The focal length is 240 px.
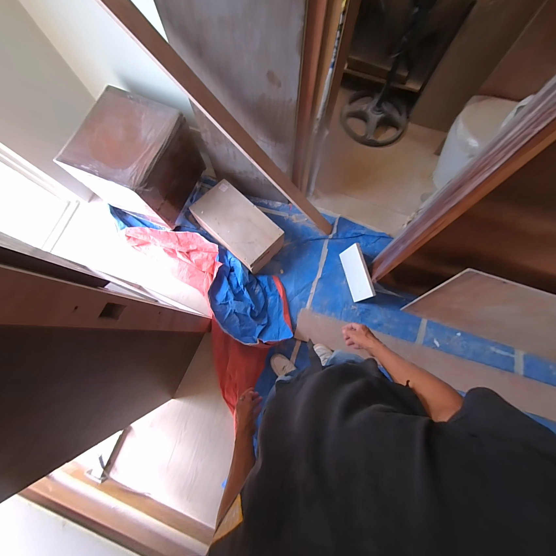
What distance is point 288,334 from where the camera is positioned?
134.9 cm

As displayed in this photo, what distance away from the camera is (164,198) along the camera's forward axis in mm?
1275

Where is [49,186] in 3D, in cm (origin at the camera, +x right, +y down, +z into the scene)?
(-148.2, -59.2, 156.9)

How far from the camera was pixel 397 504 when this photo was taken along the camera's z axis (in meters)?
0.160

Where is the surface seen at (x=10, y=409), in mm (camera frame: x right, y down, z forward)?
(-518, 254, 468)

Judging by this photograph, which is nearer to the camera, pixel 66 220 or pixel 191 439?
pixel 191 439

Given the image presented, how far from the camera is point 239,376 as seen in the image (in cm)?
128.3

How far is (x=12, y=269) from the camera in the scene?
1.136 ft

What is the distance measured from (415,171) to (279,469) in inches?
81.33

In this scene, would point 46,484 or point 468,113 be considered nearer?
point 46,484

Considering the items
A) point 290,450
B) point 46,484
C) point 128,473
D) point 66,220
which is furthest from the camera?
point 66,220

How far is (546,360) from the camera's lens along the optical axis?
1.398 m

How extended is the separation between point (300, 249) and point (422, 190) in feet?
3.420

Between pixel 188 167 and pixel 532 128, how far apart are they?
55.49 inches

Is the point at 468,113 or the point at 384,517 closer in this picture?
the point at 384,517

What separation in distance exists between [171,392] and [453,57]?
2.559 metres

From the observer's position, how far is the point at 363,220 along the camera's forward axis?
1616 millimetres

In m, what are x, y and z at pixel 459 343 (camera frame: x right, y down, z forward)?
(1.069, 0.388, 1.425)

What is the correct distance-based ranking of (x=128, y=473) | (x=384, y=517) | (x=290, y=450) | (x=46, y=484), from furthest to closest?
(x=128, y=473)
(x=46, y=484)
(x=290, y=450)
(x=384, y=517)

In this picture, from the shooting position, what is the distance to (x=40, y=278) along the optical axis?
0.391 metres

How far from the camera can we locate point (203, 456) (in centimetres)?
130.0

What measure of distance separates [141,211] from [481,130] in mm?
2061

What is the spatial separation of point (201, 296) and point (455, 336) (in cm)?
152.2
